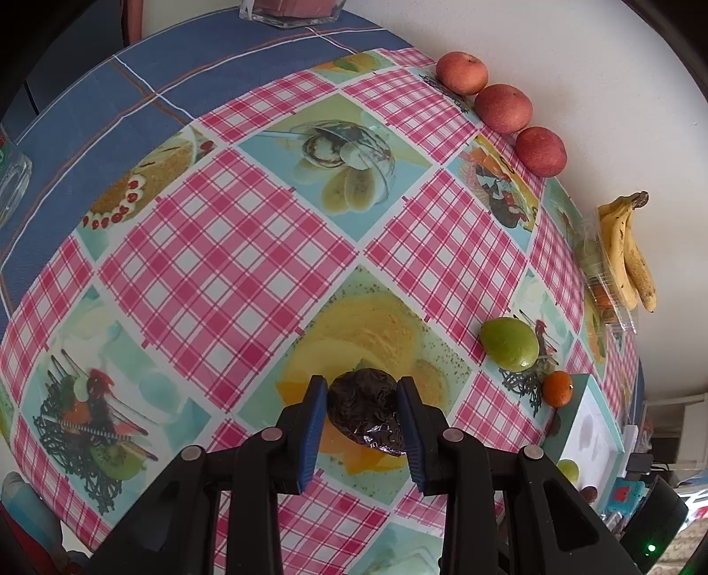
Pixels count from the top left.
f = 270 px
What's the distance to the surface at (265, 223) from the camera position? 5.8 inches
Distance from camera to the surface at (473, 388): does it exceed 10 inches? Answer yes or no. No
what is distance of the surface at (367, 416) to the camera 4.3 inches
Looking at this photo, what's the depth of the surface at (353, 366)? 6.0 inches
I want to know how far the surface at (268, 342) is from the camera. 5.4 inches
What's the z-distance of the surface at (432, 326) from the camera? 6.9 inches
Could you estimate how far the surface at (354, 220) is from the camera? 6.6 inches
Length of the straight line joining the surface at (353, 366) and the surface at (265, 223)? 3.9 inches
